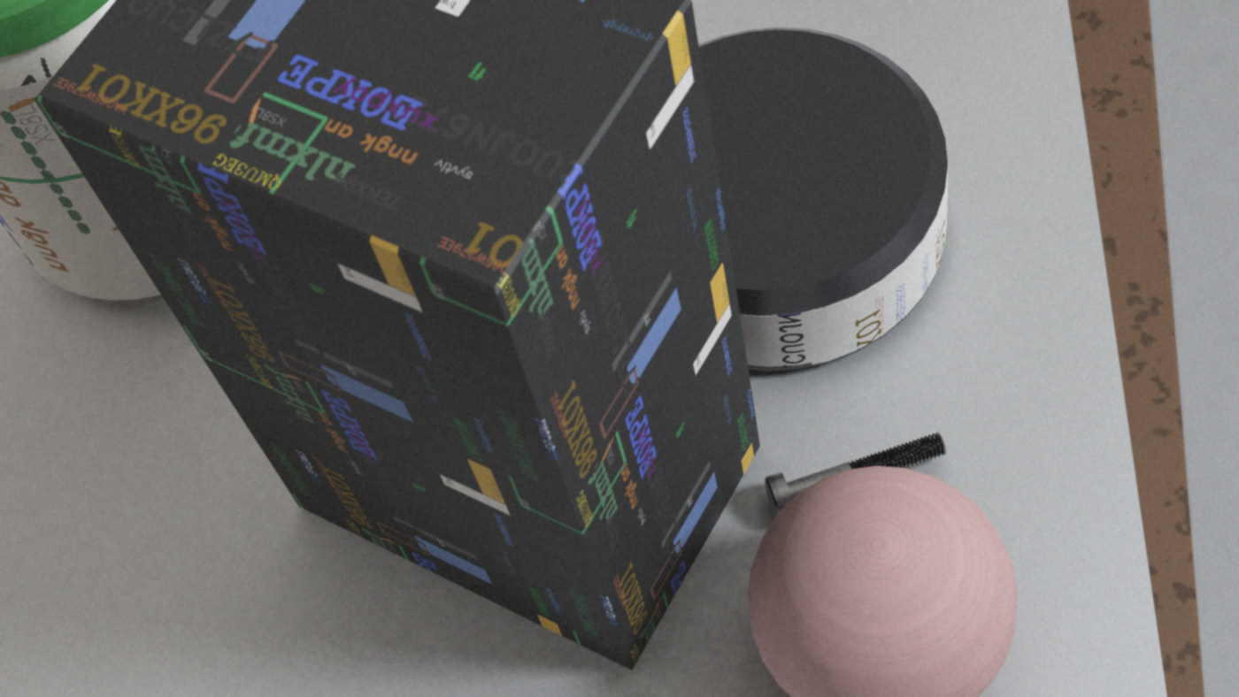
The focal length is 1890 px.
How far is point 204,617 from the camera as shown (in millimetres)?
454

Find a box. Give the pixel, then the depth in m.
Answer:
(445, 273), 0.295 m

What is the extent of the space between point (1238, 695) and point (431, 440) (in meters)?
1.172

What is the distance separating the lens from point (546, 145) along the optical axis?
0.304 metres

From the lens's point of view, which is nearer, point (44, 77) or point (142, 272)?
point (44, 77)

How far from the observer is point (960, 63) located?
50.6cm

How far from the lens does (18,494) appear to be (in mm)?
478

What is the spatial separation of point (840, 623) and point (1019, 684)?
64mm

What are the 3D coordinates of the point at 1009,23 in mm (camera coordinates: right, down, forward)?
(105, -88, 511)

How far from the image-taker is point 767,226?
44.6cm

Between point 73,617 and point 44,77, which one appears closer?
point 44,77

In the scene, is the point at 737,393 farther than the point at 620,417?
Yes

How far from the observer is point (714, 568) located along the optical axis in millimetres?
442

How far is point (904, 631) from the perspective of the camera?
374mm

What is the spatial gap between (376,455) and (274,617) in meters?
0.077

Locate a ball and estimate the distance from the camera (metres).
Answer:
(882,590), 0.375 metres

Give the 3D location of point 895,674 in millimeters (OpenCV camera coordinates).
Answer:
(55, 65, 377)

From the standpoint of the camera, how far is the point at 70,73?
12.81 inches

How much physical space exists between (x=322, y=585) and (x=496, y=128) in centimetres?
18.1
